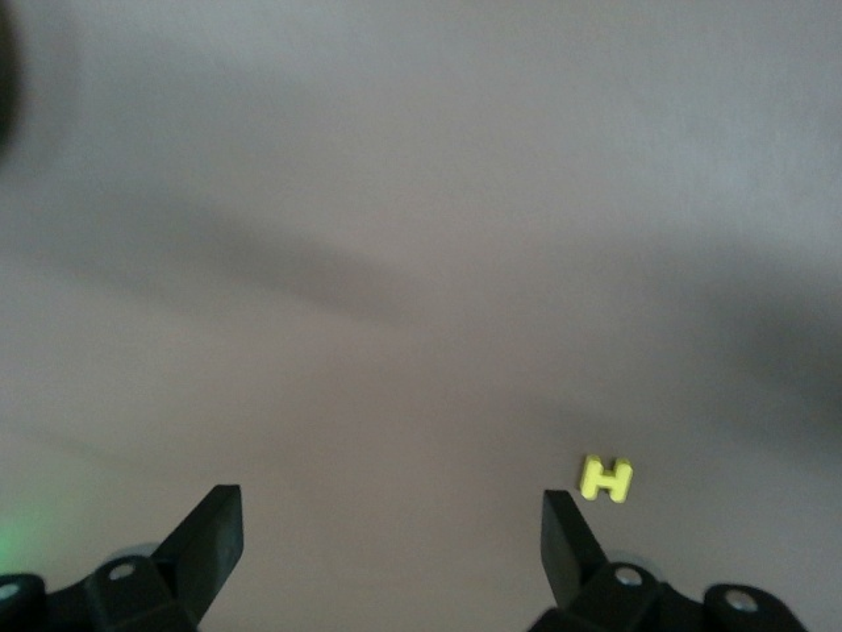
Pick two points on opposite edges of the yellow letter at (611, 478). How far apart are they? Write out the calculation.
True size ≈ 3.3 cm
Endpoints: (582, 476), (631, 481)
Size in pixels = √((631 − 582)² + (481 − 476)²) = 49 px
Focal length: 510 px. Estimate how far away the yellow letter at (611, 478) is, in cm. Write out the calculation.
Distance = focal length × true size ÷ size in pixels = 510 × 3.3 ÷ 49 = 34.3 cm
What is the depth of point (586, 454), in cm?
35.5
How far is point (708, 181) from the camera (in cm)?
28.5
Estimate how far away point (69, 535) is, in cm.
42.2
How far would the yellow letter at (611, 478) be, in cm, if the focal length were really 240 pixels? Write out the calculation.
Distance = focal length × true size ÷ size in pixels = 240 × 3.3 ÷ 49 = 16.2 cm
